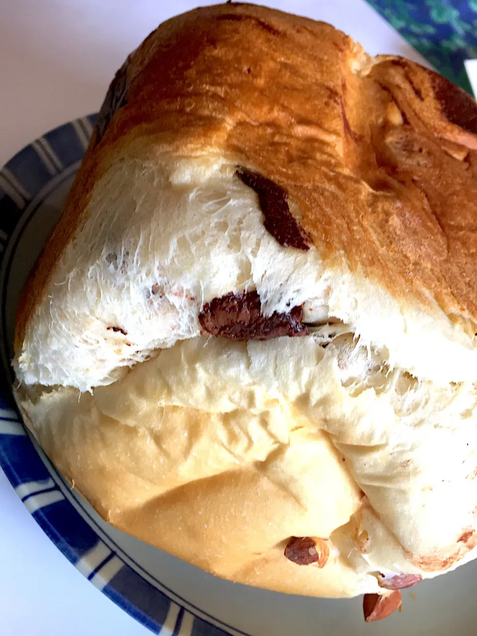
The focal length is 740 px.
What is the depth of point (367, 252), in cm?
17.4
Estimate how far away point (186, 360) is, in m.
0.190
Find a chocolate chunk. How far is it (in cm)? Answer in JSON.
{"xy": [248, 319], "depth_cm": 17.7}
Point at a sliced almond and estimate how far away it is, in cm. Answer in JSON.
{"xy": [308, 551], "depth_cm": 20.9}
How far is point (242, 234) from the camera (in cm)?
16.8
